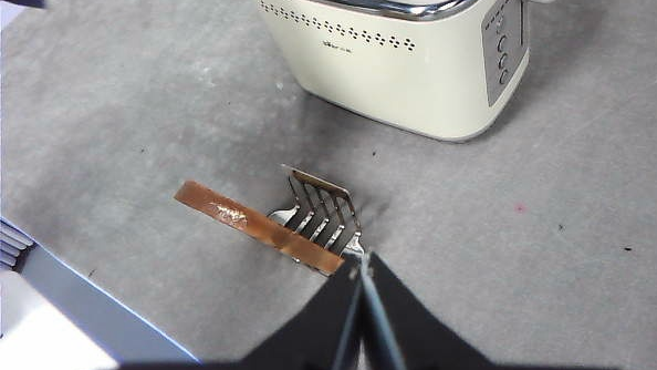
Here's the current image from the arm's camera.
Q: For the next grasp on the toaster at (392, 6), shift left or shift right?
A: The toaster at (392, 6)? right.
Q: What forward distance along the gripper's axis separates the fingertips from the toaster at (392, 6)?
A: Approx. 28.1cm.
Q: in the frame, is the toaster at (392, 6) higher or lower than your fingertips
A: In the frame, the toaster at (392, 6) appears higher than the fingertips.
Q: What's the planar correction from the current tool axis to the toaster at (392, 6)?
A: The gripper should go 2.1cm to the right and 5.2cm up.
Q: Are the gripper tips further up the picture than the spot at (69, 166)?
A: No.
